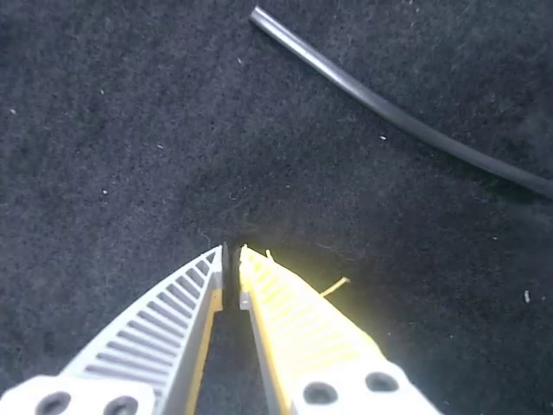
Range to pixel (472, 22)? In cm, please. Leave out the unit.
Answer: 11.6
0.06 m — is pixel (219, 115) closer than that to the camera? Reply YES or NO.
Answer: NO
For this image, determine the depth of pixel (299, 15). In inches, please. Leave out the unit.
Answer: 4.6
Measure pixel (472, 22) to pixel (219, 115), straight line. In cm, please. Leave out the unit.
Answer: 8.0
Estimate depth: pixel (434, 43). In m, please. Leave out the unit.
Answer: 0.117
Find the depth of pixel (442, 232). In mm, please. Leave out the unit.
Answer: 121
